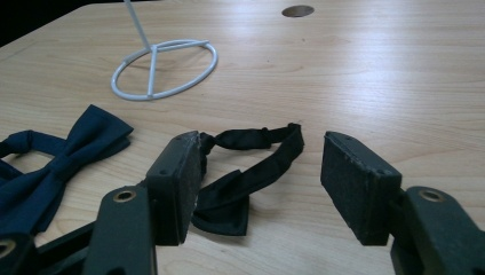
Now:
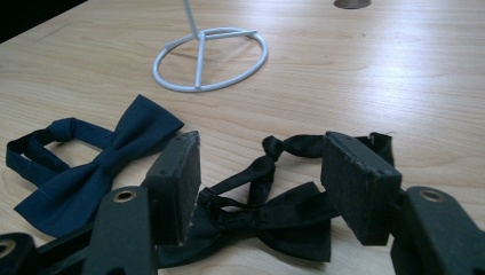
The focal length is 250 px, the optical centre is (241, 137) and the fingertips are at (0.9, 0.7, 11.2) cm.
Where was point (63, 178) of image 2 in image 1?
[14, 184]
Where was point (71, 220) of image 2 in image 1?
[21, 222]
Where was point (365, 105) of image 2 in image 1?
[296, 102]
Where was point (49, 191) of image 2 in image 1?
[1, 197]
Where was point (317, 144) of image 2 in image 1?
[246, 137]
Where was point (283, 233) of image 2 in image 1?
[209, 214]
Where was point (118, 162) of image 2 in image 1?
[70, 167]
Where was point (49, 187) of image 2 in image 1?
[2, 193]
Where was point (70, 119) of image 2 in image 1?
[27, 132]
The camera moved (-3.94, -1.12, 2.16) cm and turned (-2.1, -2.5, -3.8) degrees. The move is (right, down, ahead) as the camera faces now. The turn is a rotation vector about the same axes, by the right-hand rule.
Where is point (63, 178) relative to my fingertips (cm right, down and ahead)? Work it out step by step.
Match in image 1: (14, 184)
Lens distortion: small
Without the rotation = (14, 184) rotated by (2.1, 2.5, 3.8) degrees = (32, 159)
Parallax in x = 32 − 63 = -31 px
Pixels from centre = 32 − 241 = -209 px
Depth = (focal length × move right − pixels from centre × move ahead) / parallax = (250 × (-3.94) − (-209) × 2.16) / (-31) = (-985 − (-451.44)) / (-31) = -533.56 / (-31) = 17.2 cm
Right of the camera ≈ -12.4 cm
Down from the camera ≈ 2.9 cm
From the fingertips = (right, down, depth) − fingertips = (-12.4, 2.9, 17.2) − (0.9, 0.7, 11.2) = (-13.3, 2.2, 6.0) cm
Is that point where the fingertips would close? no
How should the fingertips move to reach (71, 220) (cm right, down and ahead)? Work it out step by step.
Match in image 1: (21, 222)
Lens distortion: small
Without the rotation = (21, 222) rotated by (2.1, 2.5, 3.8) degrees = (37, 195)
Parallax in x = 37 − 71 = -34 px
Pixels from centre = 37 − 241 = -204 px
Depth = (focal length × move right − pixels from centre × move ahead) / parallax = (250 × (-3.94) − (-204) × 2.16) / (-34) = (-985 − (-440.64)) / (-34) = -544.36 / (-34) = 16.0 cm
Right of the camera ≈ -11.1 cm
Down from the camera ≈ 5.4 cm
From the fingertips = (right, down, depth) − fingertips = (-11.1, 5.4, 16.0) − (0.9, 0.7, 11.2) = (-12.0, 4.7, 4.8) cm
Is that point where the fingertips would close? no
